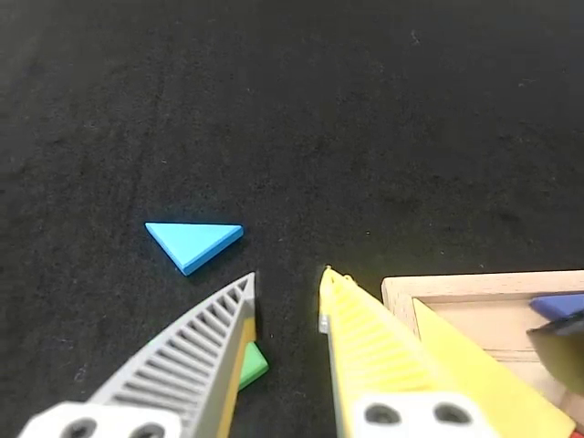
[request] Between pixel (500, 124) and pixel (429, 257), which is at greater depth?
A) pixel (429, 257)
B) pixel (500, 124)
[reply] B
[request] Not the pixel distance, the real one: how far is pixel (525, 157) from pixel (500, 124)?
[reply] 0.022 meters.
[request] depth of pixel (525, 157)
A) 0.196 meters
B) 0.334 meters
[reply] A
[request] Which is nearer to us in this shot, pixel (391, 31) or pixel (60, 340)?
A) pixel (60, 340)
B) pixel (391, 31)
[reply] A
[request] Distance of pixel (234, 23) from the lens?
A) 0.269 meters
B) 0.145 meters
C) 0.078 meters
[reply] A
